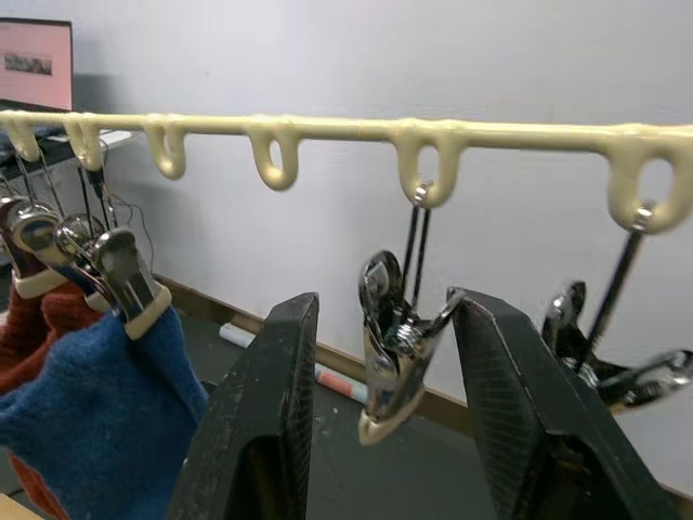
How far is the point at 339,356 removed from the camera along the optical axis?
1.063 meters

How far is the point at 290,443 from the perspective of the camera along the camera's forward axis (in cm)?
6.3

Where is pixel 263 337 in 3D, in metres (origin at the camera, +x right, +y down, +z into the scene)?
(-0.015, 0.016, 0.079)

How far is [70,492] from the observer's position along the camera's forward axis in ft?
0.519

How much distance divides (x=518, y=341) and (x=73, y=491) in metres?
0.176

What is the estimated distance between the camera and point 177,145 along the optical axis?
0.128 m

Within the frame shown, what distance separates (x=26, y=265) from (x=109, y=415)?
0.068 metres

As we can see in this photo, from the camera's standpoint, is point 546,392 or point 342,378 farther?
point 342,378

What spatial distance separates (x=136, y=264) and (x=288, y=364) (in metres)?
0.114

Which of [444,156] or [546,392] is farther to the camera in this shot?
[444,156]

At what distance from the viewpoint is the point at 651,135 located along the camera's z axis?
3.67 inches

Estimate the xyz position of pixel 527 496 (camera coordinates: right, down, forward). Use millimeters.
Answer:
(30, 39, 67)

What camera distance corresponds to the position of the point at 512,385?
6.9 cm

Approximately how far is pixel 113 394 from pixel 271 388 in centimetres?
12.2

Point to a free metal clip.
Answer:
[395, 348]

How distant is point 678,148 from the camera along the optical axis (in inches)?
3.59

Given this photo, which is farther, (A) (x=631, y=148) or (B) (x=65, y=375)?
(B) (x=65, y=375)

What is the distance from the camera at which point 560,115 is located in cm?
65.2
